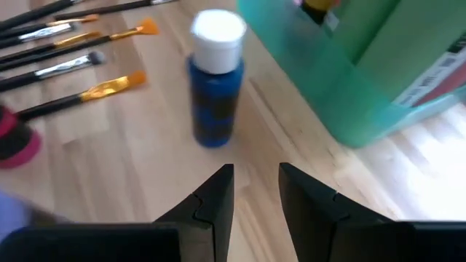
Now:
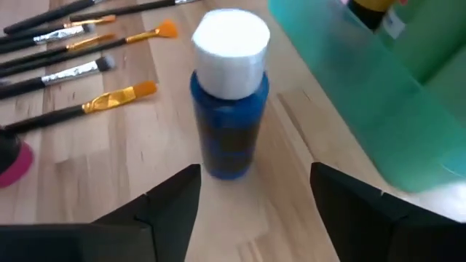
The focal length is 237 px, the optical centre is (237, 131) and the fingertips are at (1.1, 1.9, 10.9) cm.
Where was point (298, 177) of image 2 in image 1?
[270, 143]
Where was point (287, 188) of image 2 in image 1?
[261, 151]
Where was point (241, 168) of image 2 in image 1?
[224, 136]
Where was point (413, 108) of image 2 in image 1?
[350, 81]
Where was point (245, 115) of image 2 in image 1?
[227, 86]
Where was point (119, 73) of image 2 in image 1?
[109, 66]
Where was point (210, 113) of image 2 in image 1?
[202, 86]
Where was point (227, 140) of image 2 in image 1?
[214, 108]
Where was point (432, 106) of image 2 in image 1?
[360, 78]
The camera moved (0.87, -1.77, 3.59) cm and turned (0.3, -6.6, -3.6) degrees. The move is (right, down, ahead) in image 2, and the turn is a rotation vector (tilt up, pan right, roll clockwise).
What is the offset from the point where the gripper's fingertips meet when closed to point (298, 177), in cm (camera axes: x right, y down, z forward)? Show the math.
Match in image 1: (270, 143)
Lens distortion: small
With the camera's turn undone = (270, 143) rotated by (-0.3, 6.6, 3.6) degrees = (298, 148)
Disparity in y = 148 − 177 = -29 px
Pixels from centre = 148 − 131 = 17 px
Depth = (focal length × move down − pixels from centre × move ahead) / disparity = (237 × (-1.77) − 17 × 3.59) / (-29) = (-419.49 − 61.03) / (-29) = -480.52 / (-29) = 16.6 cm
Right of the camera = (x − centre x) × depth / focal length = (298 − 237) × 16.6 / 237 = 4.3 cm
Down from the camera = (y − centre y) × depth / focal length = (177 − 131) × 16.6 / 237 = 3.2 cm
From the fingertips = (right, down, depth) − fingertips = (4.3, 3.2, 16.6) − (1.1, 1.9, 10.9) = (3.2, 1.3, 5.7) cm
Between the fingers? no
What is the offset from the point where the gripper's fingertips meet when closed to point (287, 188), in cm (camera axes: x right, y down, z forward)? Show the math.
Match in image 1: (261, 151)
Lens distortion: small
With the camera's turn undone = (261, 151) rotated by (-0.3, 6.6, 3.6) degrees = (288, 155)
Disparity in y = 155 − 188 = -33 px
Pixels from centre = 155 − 131 = 24 px
Depth = (focal length × move down − pixels from centre × move ahead) / disparity = (237 × (-1.77) − 24 × 3.59) / (-33) = (-419.49 − 86.16) / (-33) = -505.65 / (-33) = 15.3 cm
Right of the camera = (x − centre x) × depth / focal length = (287 − 237) × 15.3 / 237 = 3.2 cm
Down from the camera = (y − centre y) × depth / focal length = (188 − 131) × 15.3 / 237 = 3.7 cm
From the fingertips = (right, down, depth) − fingertips = (3.2, 3.7, 15.3) − (1.1, 1.9, 10.9) = (2.1, 1.8, 4.4) cm
Between the fingers? no
